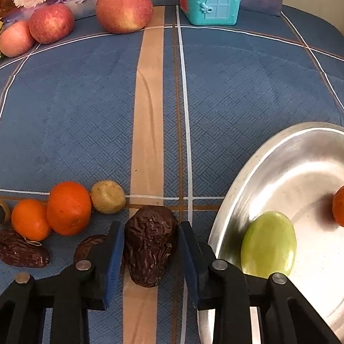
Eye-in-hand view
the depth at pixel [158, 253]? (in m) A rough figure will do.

The camera is 0.11 metres from pixel [158, 253].

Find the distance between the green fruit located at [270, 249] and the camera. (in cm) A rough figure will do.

10 centimetres from the camera.

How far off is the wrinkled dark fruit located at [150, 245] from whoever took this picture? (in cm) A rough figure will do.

Its depth is about 11 centimetres.

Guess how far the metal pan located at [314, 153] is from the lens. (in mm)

It's roughly 140 millimetres from the lens.

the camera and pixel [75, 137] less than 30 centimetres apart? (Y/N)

Y.

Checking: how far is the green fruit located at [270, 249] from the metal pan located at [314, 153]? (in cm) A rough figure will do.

Just about 9 centimetres.

